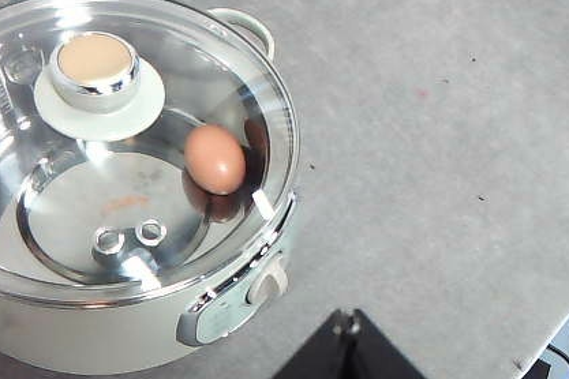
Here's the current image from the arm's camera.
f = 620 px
To shove the lid toward the middle of the image, which side of it do you press on, left or right? Answer: Left
Suppose someone mistakenly exchanged the positions of the lid and the egg at column 214, row 153. Would the egg at column 214, row 153 end up on the left or right of the lid from this camera's view? Answer: Left
